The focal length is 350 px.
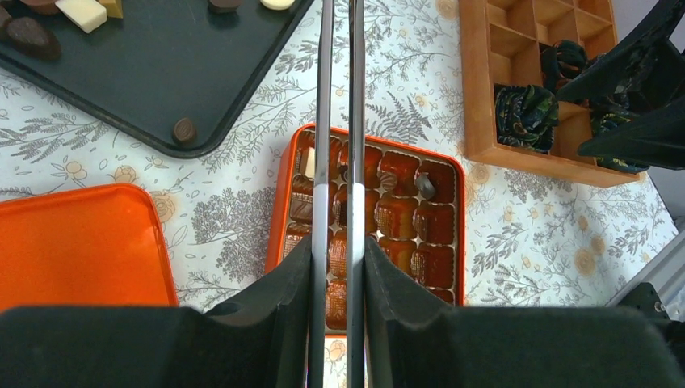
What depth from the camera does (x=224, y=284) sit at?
315 millimetres

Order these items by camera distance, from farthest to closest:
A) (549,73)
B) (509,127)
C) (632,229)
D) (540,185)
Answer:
(632,229) > (540,185) > (549,73) > (509,127)

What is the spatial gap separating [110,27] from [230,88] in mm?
121

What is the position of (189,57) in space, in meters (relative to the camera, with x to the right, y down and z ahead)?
(-0.156, -0.140, 0.346)

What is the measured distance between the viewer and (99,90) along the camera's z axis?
1.018ft

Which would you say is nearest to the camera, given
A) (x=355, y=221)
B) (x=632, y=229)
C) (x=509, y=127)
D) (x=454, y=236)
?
(x=355, y=221)

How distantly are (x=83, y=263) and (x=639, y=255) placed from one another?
0.71m

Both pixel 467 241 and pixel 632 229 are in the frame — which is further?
pixel 632 229

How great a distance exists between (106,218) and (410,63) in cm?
37.8

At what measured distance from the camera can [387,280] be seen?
0.311ft

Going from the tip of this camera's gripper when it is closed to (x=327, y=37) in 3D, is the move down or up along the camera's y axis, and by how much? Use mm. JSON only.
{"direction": "up", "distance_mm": 83}

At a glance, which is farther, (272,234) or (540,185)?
(540,185)

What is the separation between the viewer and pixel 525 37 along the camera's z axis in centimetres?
46.4

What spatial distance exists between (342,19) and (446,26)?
16.0 cm

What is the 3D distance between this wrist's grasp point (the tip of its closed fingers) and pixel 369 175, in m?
0.21

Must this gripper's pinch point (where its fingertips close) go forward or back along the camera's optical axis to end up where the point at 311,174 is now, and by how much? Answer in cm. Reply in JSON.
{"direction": "forward", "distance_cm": 19.4}

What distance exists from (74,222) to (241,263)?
13.9cm

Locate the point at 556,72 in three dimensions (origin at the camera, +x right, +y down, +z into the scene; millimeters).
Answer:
(271, -160, 438)

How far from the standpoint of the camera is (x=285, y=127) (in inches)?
14.48

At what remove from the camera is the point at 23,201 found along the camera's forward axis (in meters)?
0.27

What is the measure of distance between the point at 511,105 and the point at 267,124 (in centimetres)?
28.7

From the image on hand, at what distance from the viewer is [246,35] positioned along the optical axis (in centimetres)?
37.2

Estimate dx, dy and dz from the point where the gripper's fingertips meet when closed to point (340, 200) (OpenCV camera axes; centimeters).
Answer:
(-0.2, -1.6, 18.3)

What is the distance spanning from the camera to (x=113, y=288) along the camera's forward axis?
28.1cm

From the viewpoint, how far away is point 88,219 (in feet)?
0.94

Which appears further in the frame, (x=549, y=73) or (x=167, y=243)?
(x=549, y=73)

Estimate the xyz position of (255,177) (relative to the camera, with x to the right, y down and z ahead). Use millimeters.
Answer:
(-88, -20, 346)
